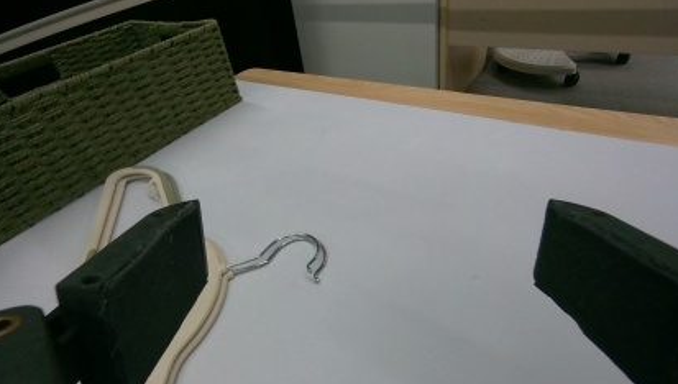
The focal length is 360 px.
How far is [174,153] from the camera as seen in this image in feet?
1.533

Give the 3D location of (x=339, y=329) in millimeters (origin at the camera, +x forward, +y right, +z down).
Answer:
(238, 0, 91)

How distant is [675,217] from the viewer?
263 mm

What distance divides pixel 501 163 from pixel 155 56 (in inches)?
16.85

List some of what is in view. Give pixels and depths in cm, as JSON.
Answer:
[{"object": "basket", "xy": [89, 117], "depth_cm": 40.4}]

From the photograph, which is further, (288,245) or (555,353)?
(288,245)

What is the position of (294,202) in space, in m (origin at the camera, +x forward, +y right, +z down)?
(0.349, -0.043, 0.010)

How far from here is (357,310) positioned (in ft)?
0.810

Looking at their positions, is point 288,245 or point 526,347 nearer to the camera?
point 526,347

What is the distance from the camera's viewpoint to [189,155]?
18.04 inches

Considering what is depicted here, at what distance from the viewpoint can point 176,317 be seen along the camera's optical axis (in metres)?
0.079

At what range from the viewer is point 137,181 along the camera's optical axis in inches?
16.91

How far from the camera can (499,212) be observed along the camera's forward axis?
11.62 inches

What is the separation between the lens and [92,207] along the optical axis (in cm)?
40.0

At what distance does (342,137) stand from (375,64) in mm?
1305

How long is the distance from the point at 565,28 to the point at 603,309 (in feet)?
4.733

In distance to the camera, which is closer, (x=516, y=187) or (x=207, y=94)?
(x=516, y=187)

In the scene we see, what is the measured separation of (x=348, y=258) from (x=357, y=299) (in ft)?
0.127
